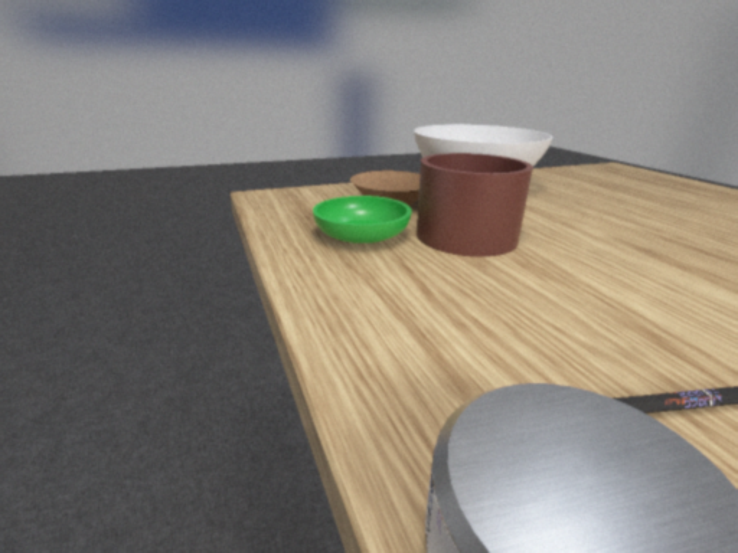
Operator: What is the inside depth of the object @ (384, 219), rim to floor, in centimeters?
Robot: 2 cm
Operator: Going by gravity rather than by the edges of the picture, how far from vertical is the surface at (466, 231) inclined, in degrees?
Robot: 0°
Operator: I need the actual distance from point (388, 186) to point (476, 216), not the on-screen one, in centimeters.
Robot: 18 cm
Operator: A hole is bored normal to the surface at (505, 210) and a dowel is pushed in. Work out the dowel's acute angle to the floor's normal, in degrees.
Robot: 90°
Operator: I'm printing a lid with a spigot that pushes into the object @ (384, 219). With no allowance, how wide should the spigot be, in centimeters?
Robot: 8 cm
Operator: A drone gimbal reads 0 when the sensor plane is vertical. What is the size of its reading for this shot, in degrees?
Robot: 26°
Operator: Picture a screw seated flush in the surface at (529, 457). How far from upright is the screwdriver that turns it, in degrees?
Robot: 0°
